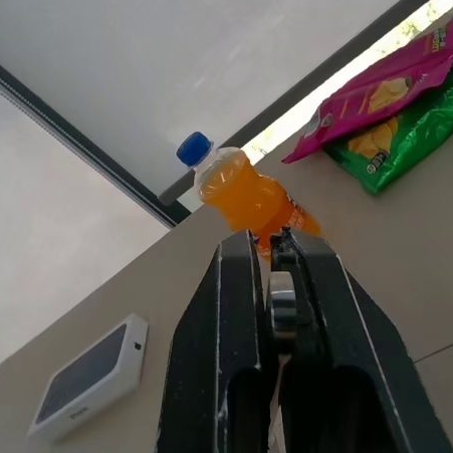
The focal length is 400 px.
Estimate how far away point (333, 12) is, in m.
0.62
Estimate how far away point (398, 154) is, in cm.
34.8
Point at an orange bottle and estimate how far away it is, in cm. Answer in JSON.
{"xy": [253, 201], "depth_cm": 34.3}
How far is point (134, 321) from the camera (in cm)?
48.7
